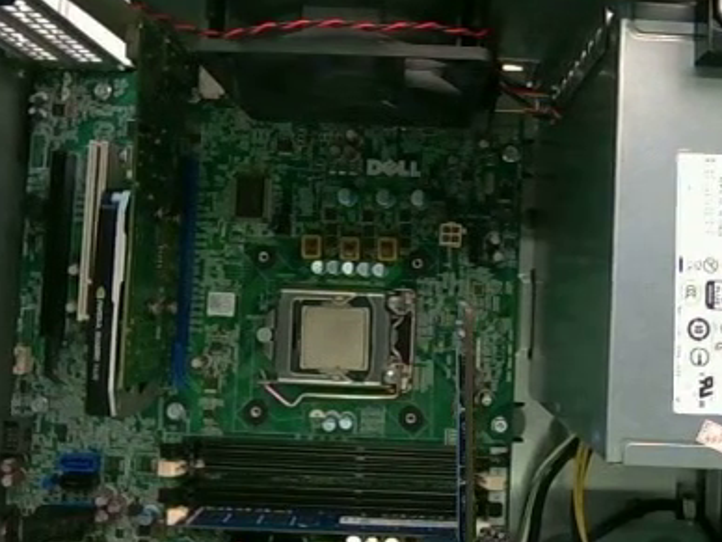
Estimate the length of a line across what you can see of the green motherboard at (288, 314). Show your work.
Physical size ≈ 24.2 cm
Opposite edges: (21, 291), (516, 335)
Apparent size = √((516 − 21)² + (335 − 291)²) = 497 px
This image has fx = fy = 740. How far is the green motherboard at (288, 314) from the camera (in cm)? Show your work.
Distance from the camera = focal length × physical size / apparent size = 740 × 24.2 / 497 = 36.0 cm
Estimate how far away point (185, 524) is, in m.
0.328
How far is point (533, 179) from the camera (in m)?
0.365
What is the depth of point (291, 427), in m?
0.355
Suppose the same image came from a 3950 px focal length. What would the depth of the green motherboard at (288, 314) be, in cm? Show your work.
Distance from the camera = focal length × physical size / apparent size = 3950 × 24.2 / 497 = 192.3 cm
